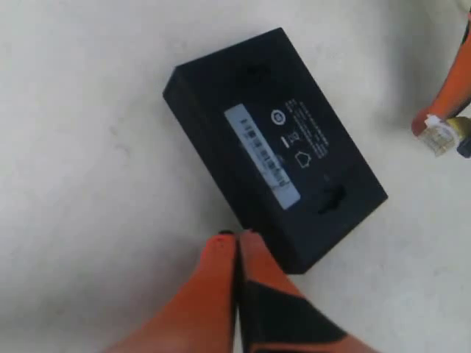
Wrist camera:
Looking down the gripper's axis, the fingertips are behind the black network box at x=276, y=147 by 0.022 metres.
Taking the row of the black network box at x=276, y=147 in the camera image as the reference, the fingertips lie below it.
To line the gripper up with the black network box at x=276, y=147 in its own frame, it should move 0.013 metres to the right and 0.031 metres up.
